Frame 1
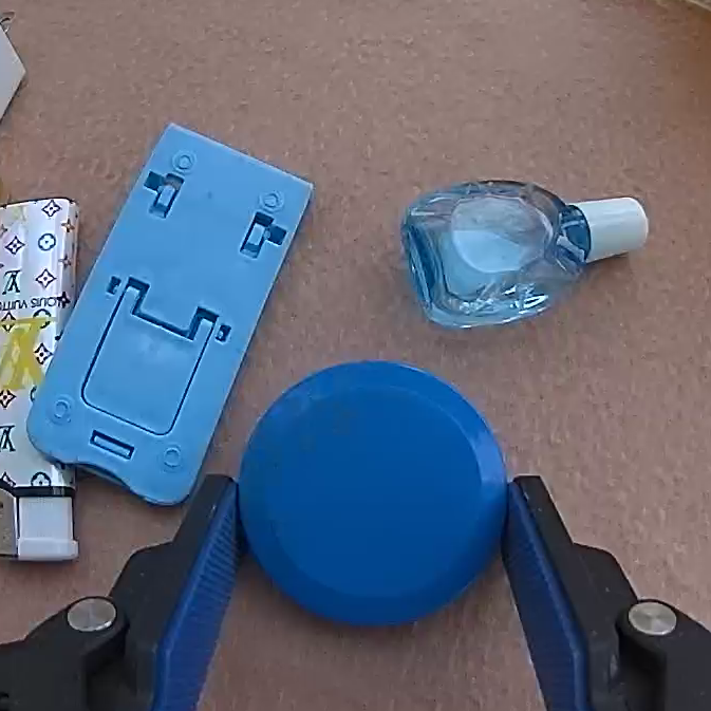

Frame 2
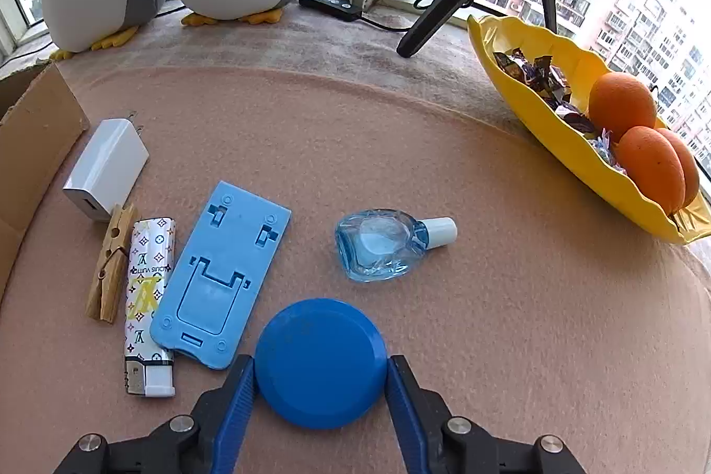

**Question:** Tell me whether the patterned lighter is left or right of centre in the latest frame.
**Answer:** Left

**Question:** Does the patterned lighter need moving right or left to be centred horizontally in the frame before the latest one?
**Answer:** Right

